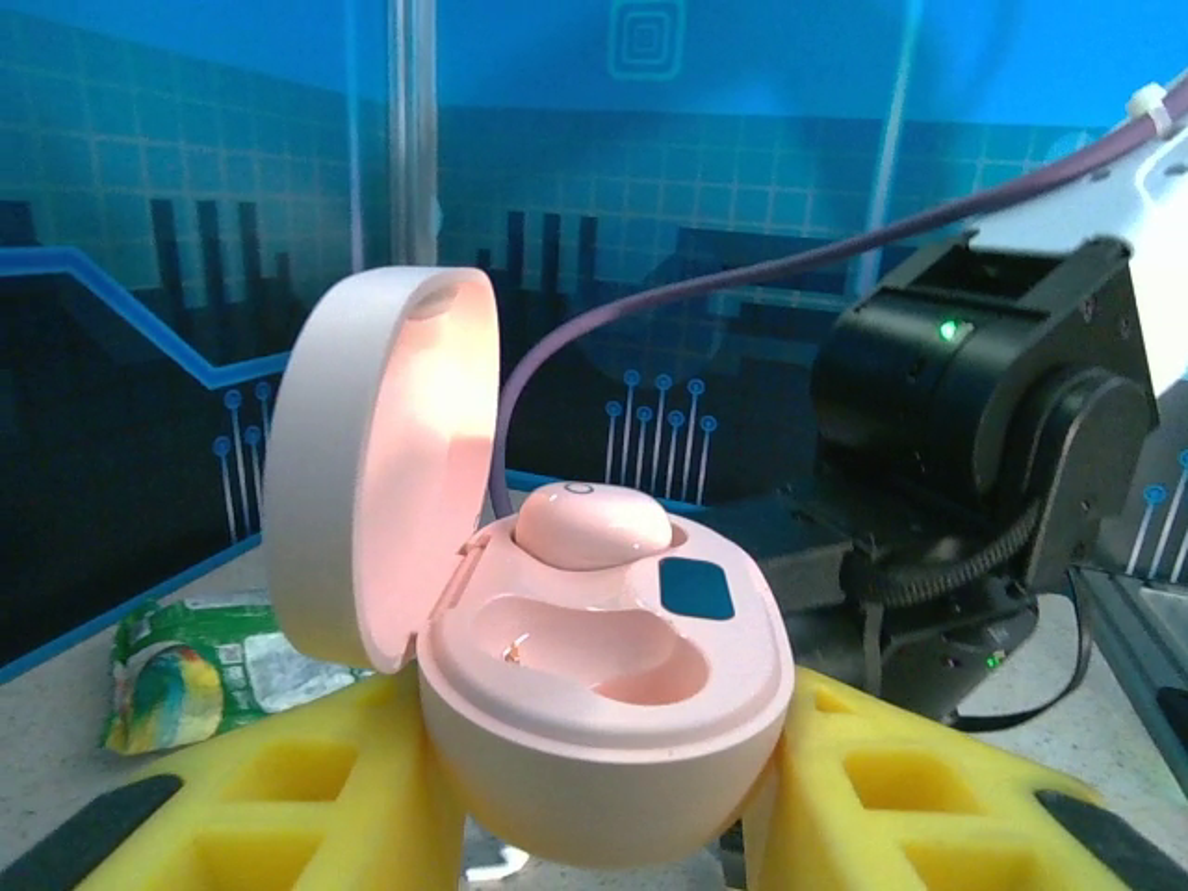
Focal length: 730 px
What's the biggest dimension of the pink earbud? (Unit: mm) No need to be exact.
A ruler laid along the pink earbud would read about 20 mm.

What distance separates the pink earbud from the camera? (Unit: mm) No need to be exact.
The scene depth at the pink earbud is 90 mm.

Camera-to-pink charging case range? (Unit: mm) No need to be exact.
Measured from the camera, the pink charging case is 62 mm away.

